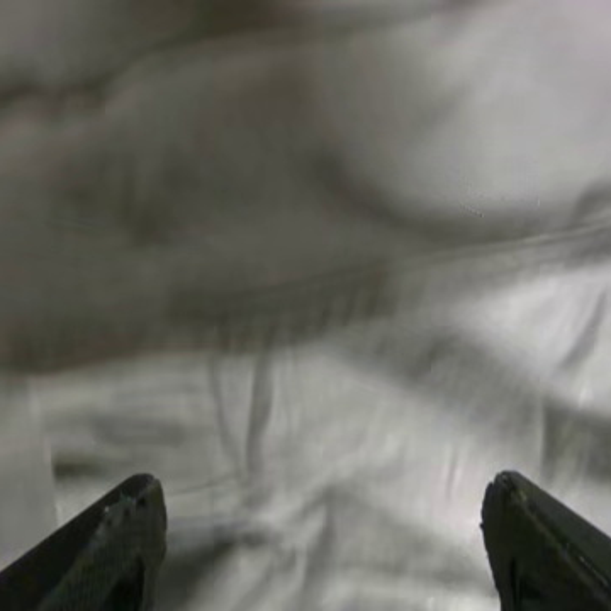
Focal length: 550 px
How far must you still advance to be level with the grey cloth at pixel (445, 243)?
0.110 meters.

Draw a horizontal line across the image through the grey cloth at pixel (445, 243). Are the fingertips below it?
Yes.

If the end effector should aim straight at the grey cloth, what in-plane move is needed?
Right 0.042 meters / up 0.008 meters.

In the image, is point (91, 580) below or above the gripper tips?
Below.

